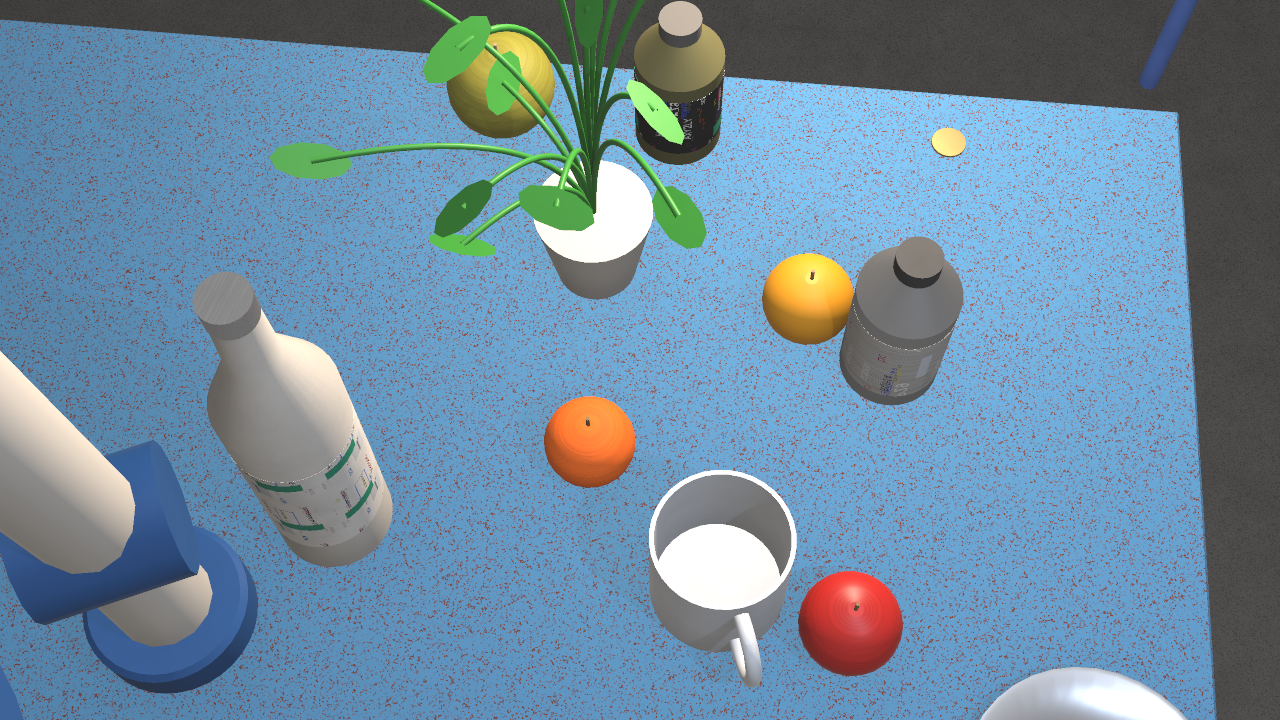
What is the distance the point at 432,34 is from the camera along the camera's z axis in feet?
7.603

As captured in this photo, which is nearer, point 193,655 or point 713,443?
point 193,655

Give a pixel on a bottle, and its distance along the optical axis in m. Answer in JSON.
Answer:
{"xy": [900, 322], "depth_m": 0.965}

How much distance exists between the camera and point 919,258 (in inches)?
37.19

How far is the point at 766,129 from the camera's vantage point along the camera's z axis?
3.813 ft

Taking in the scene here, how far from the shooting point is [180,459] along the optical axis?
3.429 ft

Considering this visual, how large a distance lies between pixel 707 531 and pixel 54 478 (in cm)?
44.3

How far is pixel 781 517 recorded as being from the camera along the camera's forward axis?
94.0 cm

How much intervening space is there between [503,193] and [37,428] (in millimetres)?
512

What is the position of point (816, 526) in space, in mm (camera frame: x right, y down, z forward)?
(118, 111, 1020)

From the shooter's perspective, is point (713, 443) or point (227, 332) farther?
point (713, 443)

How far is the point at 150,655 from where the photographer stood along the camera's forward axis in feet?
3.113

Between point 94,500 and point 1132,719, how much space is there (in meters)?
0.628

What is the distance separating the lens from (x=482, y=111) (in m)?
1.108

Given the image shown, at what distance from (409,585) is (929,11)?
160.3 cm

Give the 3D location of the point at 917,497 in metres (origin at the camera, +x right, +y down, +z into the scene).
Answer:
(0.187, 0.093, 1.029)

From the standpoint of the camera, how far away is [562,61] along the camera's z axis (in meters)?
2.293

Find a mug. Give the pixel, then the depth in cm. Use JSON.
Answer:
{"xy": [721, 563], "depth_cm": 100.5}

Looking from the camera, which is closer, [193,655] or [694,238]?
[694,238]
